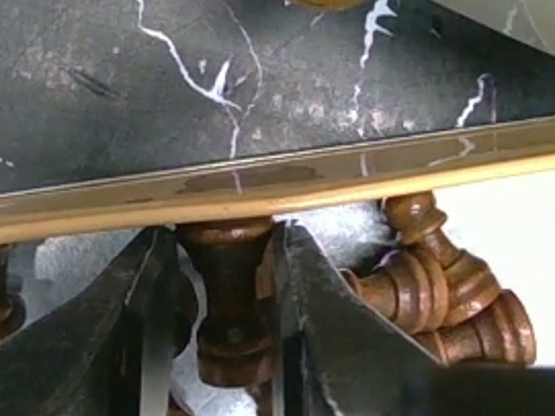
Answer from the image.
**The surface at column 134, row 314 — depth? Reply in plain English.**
In this image, the depth of the surface at column 134, row 314 is roughly 11 cm.

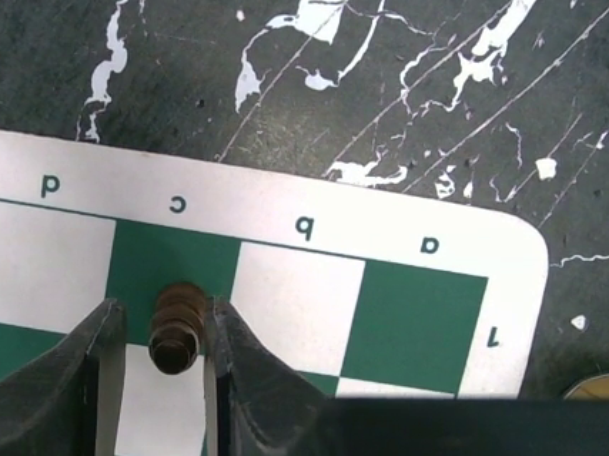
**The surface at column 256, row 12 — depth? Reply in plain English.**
In this image, the depth of the surface at column 256, row 12 is roughly 17 cm.

